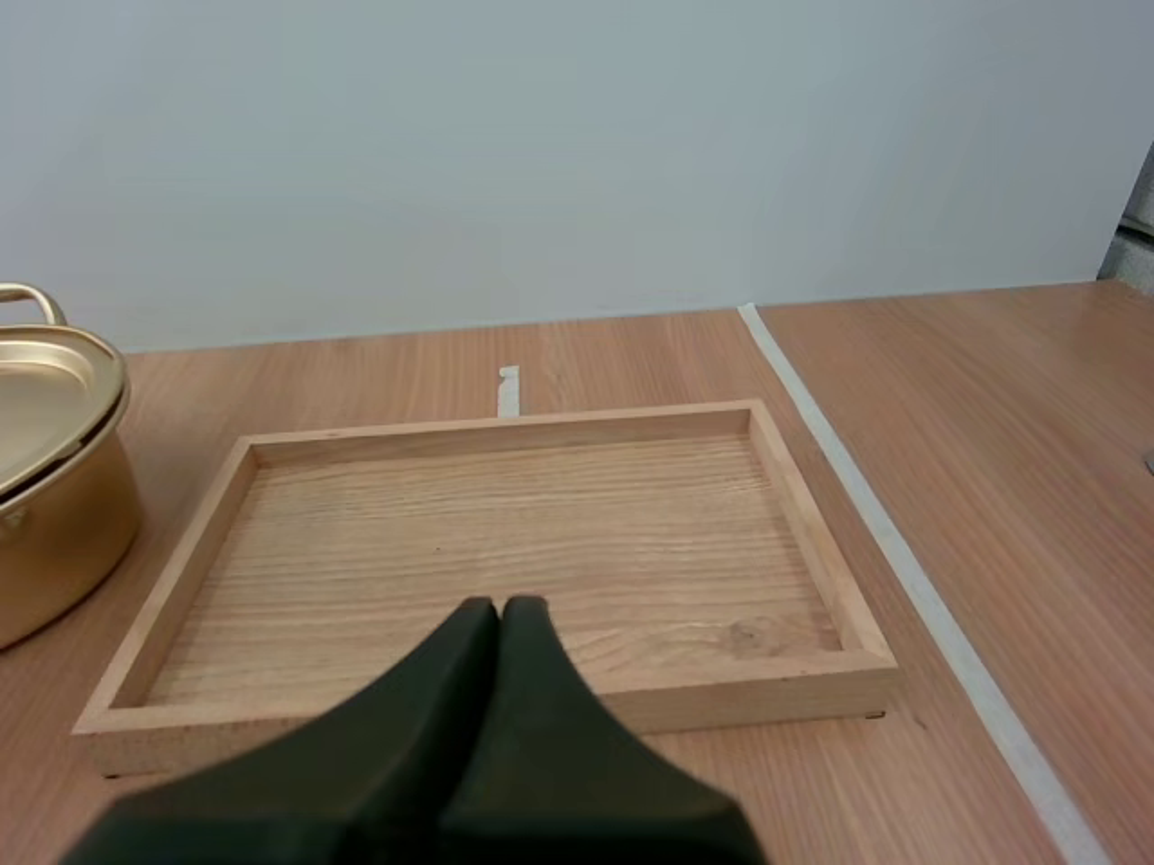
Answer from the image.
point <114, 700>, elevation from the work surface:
0.9 in
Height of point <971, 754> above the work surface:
0.0 in
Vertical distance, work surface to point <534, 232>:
2.5 in
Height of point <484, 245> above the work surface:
2.2 in
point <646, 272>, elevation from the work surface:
1.2 in
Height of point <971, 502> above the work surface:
0.0 in
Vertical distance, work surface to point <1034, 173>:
3.1 in
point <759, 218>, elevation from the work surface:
2.4 in
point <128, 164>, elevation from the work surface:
4.8 in
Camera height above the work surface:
8.5 in
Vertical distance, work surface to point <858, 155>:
3.8 in
